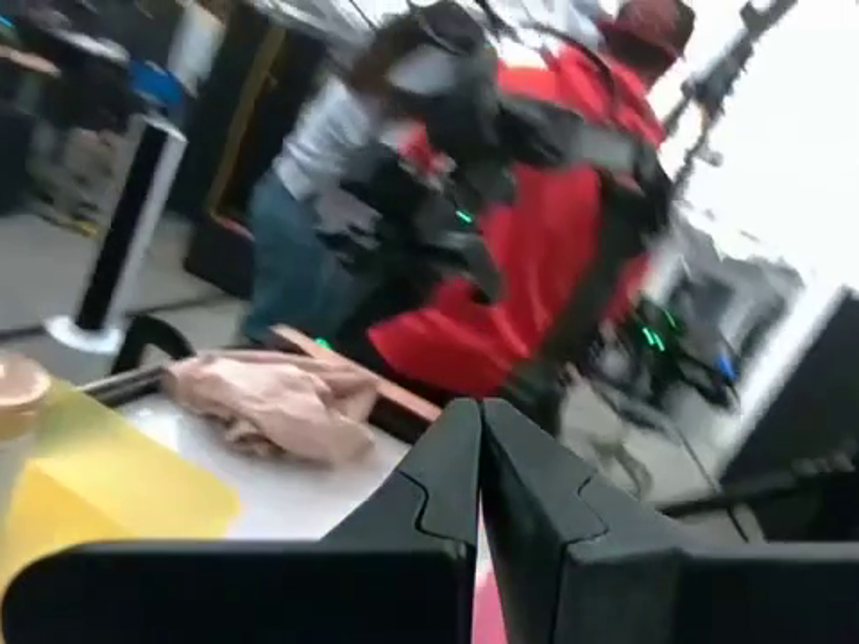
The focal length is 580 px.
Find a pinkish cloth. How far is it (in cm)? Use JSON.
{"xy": [289, 403], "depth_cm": 59.3}
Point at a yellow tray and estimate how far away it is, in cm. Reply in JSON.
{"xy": [106, 489], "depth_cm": 42.8}
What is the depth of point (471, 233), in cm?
39.7
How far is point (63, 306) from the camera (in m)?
2.492
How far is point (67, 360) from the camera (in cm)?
212.3
